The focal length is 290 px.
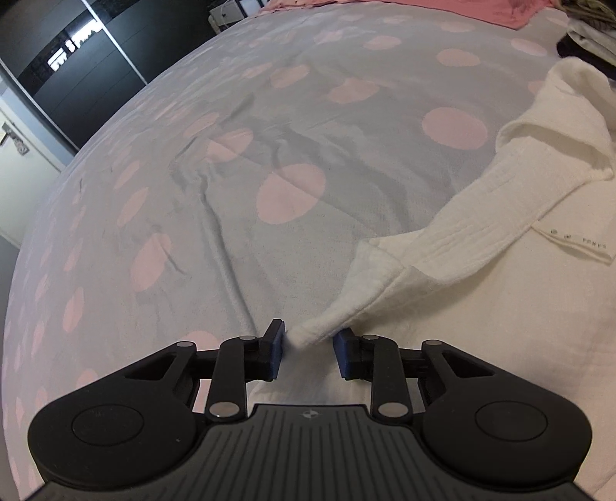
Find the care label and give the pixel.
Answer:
[574, 245]

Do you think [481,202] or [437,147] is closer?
[481,202]

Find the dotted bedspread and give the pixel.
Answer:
(269, 135)

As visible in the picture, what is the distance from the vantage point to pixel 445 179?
0.655ft

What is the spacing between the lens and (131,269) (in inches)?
11.08

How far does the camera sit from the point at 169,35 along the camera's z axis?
144.3cm

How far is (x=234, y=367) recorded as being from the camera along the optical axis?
0.263 ft

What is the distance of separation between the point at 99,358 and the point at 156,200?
0.212 meters

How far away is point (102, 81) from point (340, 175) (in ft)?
7.294

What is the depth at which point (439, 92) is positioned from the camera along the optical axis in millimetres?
258

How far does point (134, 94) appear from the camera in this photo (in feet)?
5.180

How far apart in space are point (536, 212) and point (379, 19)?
58.2 centimetres

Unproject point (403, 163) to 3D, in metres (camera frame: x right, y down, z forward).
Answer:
(0.079, -0.077, 0.221)

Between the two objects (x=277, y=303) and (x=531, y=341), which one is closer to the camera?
(x=531, y=341)

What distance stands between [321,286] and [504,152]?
0.584 feet

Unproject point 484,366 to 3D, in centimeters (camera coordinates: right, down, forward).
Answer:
(5.5, 3.5, 7.3)

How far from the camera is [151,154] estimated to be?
43.4cm

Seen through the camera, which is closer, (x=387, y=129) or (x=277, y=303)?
(x=277, y=303)

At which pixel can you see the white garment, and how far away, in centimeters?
[481,308], 13.8 centimeters

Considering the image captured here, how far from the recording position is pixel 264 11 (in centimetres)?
93.8
